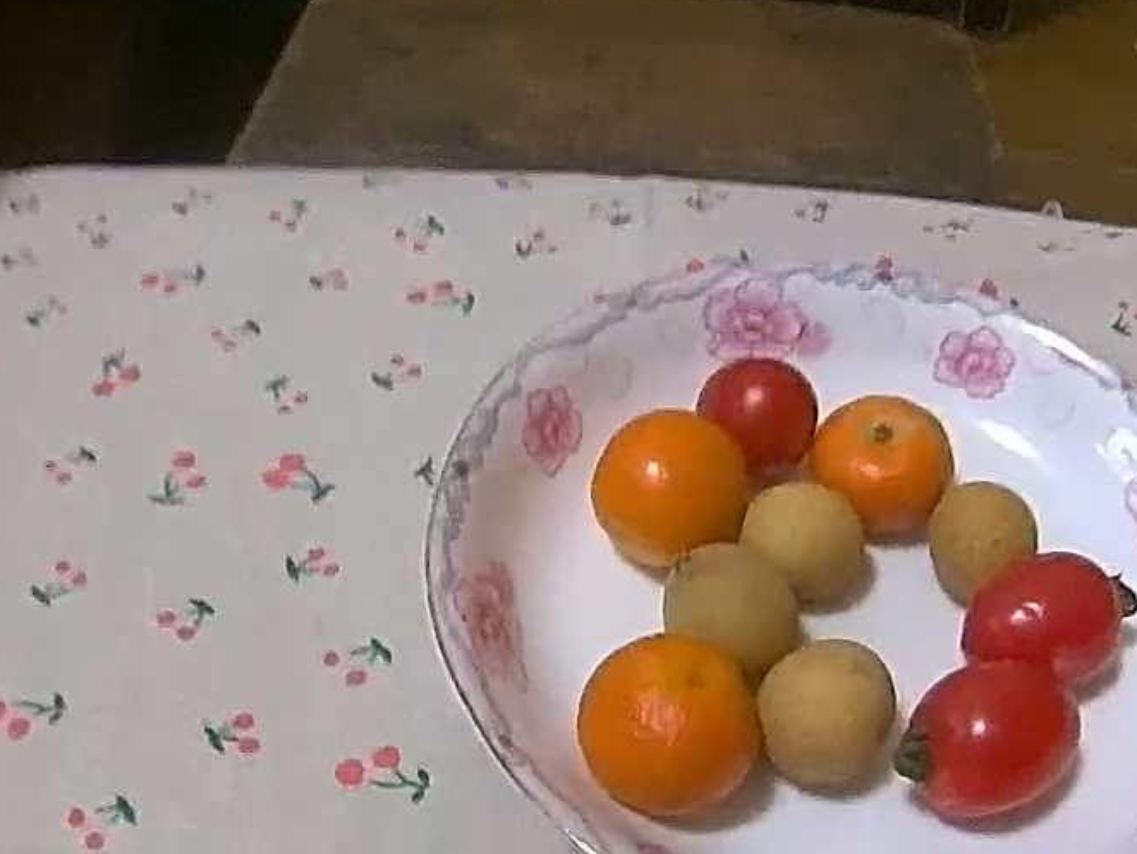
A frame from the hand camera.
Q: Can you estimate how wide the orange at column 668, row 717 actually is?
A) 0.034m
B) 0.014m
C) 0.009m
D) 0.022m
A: A) 0.034m
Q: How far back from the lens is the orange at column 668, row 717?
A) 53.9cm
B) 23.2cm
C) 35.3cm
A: B) 23.2cm
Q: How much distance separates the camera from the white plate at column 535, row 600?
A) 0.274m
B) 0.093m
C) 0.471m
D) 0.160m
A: A) 0.274m
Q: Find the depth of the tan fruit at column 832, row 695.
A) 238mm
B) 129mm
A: A) 238mm
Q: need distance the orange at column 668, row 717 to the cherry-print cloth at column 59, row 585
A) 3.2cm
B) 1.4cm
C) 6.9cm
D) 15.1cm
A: D) 15.1cm
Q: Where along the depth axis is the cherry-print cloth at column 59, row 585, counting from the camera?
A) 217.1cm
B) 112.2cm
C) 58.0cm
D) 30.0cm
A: D) 30.0cm
